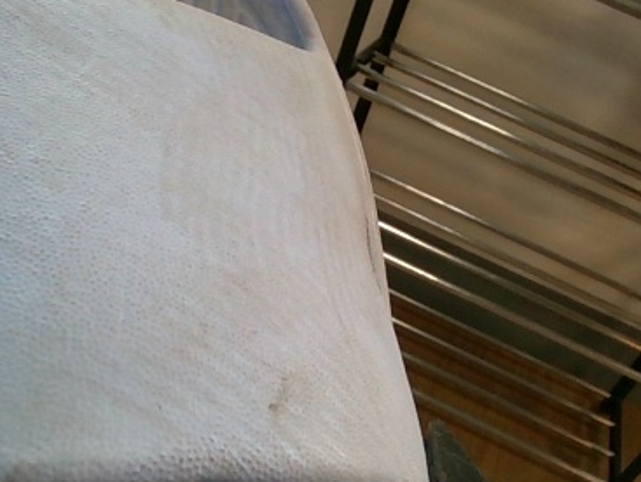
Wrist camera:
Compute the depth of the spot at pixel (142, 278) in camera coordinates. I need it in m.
0.065 meters.
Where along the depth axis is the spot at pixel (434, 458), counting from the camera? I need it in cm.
8.1 centimeters.
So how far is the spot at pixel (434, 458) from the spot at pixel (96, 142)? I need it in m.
0.052 meters.
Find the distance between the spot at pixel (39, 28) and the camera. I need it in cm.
7.7 centimeters.
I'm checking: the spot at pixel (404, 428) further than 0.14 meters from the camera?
No.
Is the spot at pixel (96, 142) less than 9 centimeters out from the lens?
Yes.
